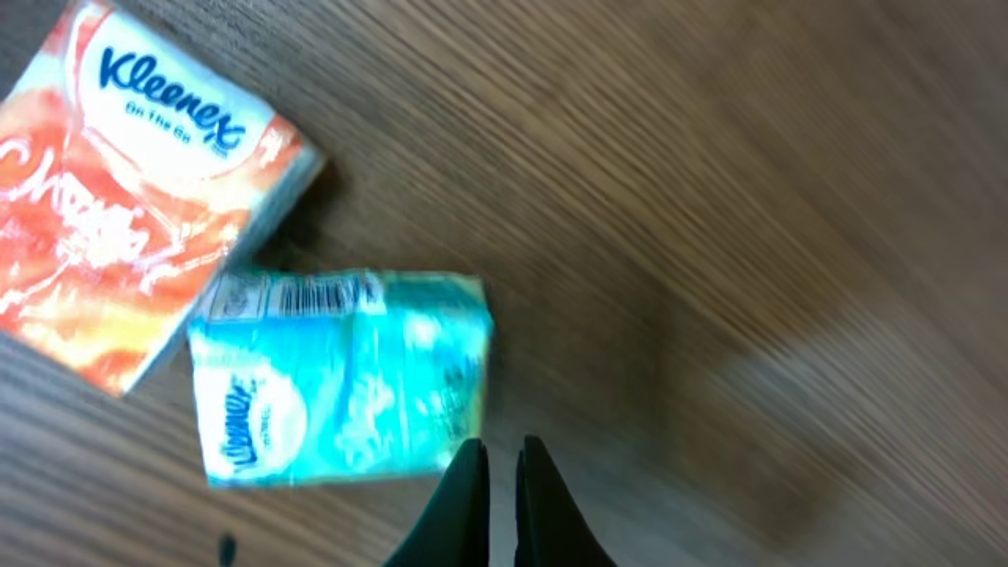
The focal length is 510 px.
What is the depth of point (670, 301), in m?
0.173
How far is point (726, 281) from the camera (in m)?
0.176
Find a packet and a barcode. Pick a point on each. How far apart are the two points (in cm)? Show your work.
Packet: pixel (340, 355), depth ≈ 12.1 cm
Barcode: pixel (312, 298), depth ≈ 12.3 cm
Difference in the image plane ≈ 1.5 cm
Depth difference = 12.3 - 12.1 = 0.2 cm
Straight-line distance = sqrt(difference in the image plane^2 + depth difference^2) = sqrt(1.5^2 + 0.2^2) = 1.5 cm
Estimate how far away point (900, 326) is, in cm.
19.7
